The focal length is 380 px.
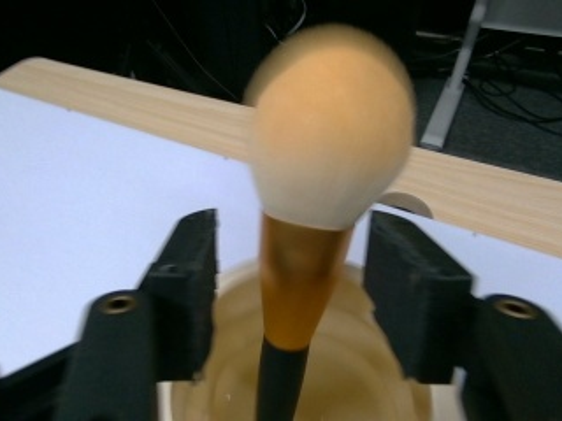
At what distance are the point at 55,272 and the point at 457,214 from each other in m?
0.301

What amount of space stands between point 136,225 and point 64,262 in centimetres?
5.6

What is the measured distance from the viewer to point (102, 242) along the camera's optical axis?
0.899ft

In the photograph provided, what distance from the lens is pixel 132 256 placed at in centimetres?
26.4

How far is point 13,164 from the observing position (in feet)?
1.105

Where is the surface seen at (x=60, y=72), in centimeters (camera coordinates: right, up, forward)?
(-28.9, 18.1, 47.8)

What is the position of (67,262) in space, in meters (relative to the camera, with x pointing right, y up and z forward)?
(-0.154, -0.037, 0.265)

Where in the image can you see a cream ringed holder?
(208, 399)

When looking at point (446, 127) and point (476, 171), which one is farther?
point (446, 127)

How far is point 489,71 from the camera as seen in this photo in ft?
5.177

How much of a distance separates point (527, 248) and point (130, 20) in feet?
4.307

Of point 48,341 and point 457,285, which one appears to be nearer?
point 457,285

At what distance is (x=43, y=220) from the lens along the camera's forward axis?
0.292m

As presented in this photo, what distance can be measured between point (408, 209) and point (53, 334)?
26.7 centimetres

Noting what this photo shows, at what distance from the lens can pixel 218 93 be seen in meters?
1.434

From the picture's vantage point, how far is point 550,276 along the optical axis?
244mm

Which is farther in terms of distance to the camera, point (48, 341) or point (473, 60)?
point (473, 60)

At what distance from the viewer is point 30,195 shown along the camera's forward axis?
12.22 inches
